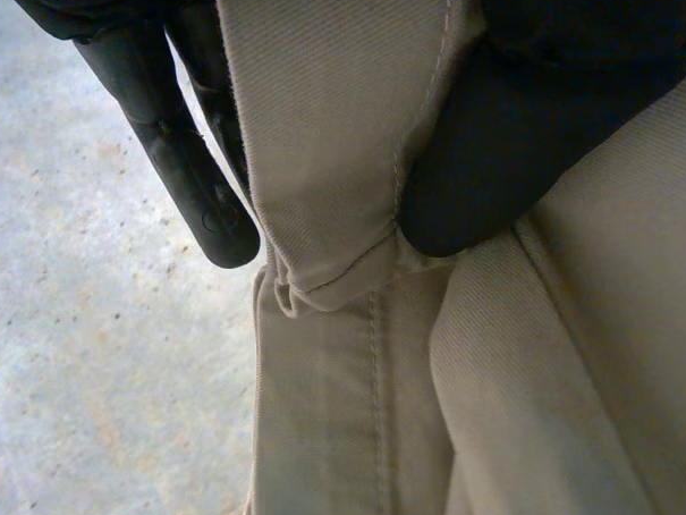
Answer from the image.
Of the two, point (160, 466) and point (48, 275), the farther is point (48, 275).
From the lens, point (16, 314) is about 0.673 meters away.
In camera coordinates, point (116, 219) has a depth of 0.742 meters.
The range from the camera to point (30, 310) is 0.677 meters.
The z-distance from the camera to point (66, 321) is 0.672 meters.
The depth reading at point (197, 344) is 0.665 meters.
